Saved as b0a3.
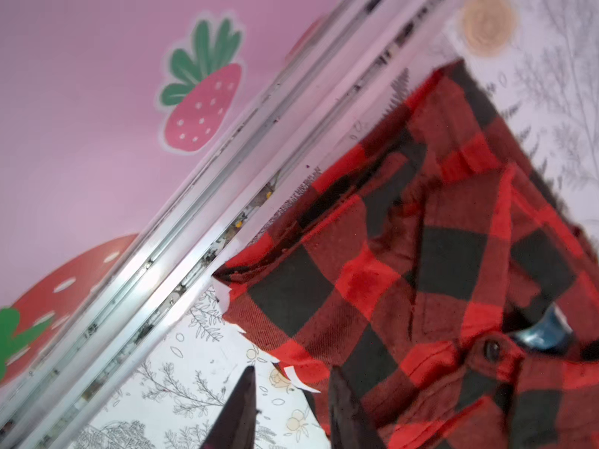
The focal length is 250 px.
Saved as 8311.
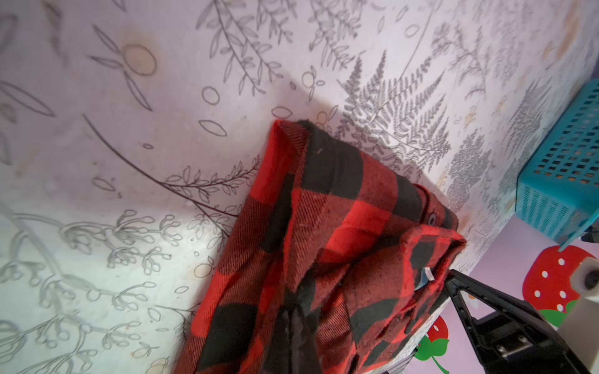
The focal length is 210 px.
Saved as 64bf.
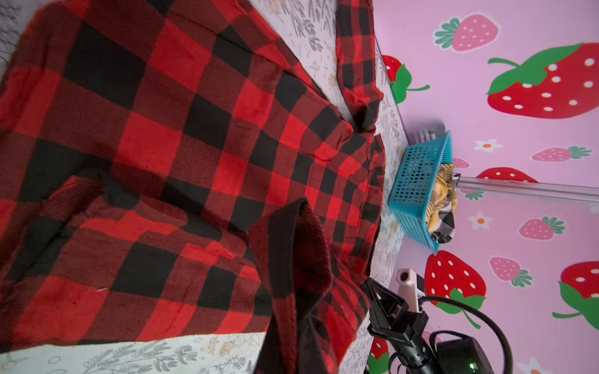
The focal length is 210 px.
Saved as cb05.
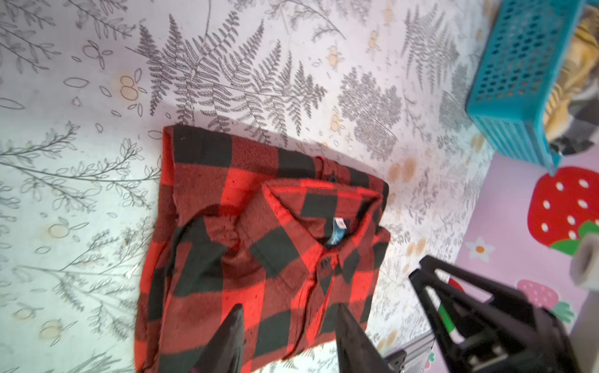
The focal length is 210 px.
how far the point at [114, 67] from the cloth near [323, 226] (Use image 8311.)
Approx. 9.1 centimetres

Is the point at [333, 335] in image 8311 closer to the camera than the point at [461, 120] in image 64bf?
Yes

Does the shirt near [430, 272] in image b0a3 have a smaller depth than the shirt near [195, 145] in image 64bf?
Yes

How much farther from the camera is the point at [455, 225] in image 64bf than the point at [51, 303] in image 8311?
65.2 centimetres

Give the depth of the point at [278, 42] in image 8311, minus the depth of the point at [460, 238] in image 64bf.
-62.8 centimetres

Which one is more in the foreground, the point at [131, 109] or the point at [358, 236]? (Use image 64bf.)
The point at [131, 109]

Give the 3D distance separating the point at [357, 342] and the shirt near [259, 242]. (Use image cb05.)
Approx. 11.2 centimetres

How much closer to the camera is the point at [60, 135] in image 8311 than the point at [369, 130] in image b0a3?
11.6 centimetres

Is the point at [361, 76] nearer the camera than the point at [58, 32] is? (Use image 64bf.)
No

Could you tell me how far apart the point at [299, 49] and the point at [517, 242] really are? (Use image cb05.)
Approx. 67.3 centimetres

